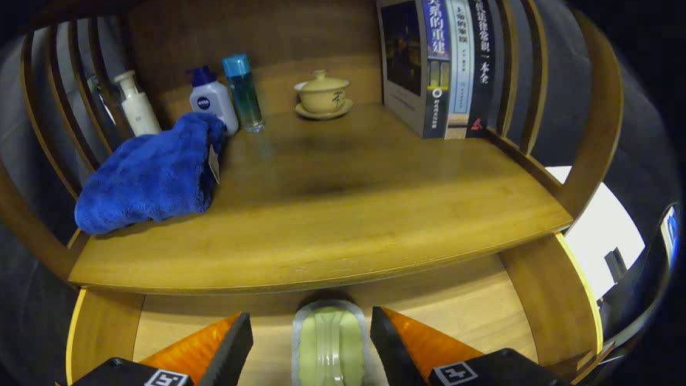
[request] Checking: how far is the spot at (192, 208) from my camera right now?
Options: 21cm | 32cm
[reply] 21cm
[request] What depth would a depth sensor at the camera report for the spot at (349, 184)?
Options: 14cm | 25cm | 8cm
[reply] 25cm
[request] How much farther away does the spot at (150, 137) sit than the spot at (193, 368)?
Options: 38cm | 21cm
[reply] 21cm
